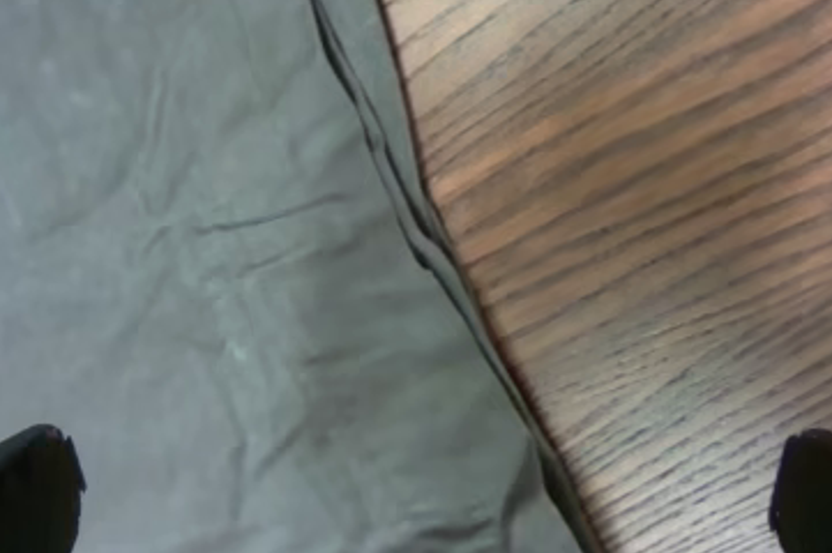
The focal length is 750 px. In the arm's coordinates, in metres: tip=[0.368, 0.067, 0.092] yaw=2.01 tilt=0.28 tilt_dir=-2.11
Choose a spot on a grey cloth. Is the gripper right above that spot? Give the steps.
Grey cloth: at (67, 217)
Going straight down, the gripper lands at: (491, 255)
Offset right in the picture: about -0.122 m
Offset up in the picture: about 0.004 m
Picture right, in the arm's axes = (cos(yaw), sin(yaw)) = (cos(2.01), sin(2.01)) = (-0.425, 0.905)
Picture up, in the arm's axes = (-sin(yaw), cos(yaw)) = (-0.905, -0.425)
Move = offset right * picture right + offset up * picture up = -0.122 * (-0.425, 0.905) + 0.004 * (-0.905, -0.425) = (0.048, -0.112) m
New position = tip + move = (0.368, 0.067) + (0.048, -0.112) = (0.416, -0.045) m
Distance to move = sqrt(0.048^2 + (-0.112)^2) = 0.122 m
Lined up (within 0.02 m)? 0.122 >= 0.02, so no
